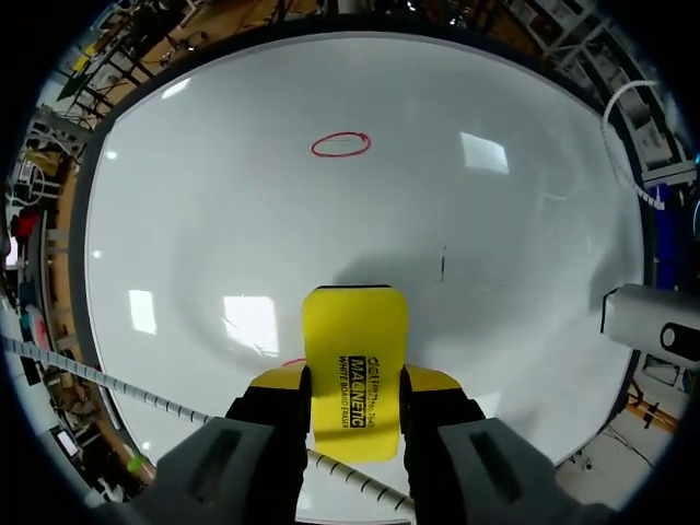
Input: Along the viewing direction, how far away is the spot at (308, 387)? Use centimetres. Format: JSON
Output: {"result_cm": 9.1}
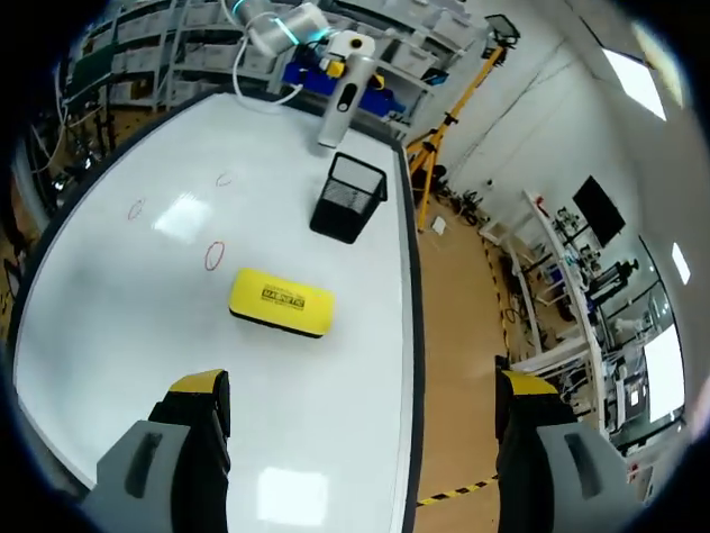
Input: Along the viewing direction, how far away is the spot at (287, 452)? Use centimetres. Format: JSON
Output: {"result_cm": 17.1}
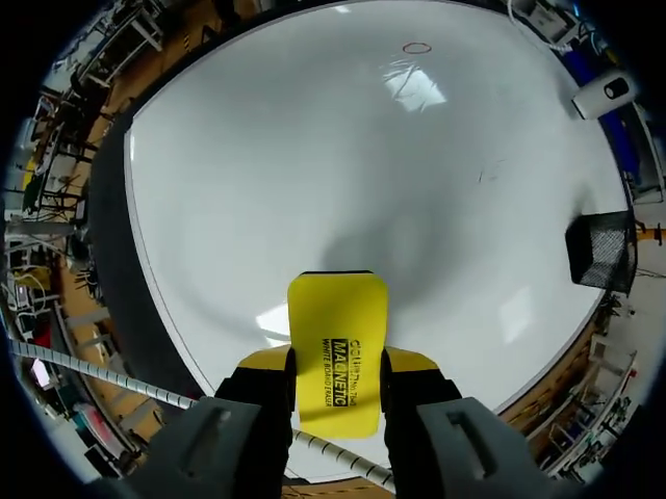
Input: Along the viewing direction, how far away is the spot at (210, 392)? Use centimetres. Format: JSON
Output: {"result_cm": 17.2}
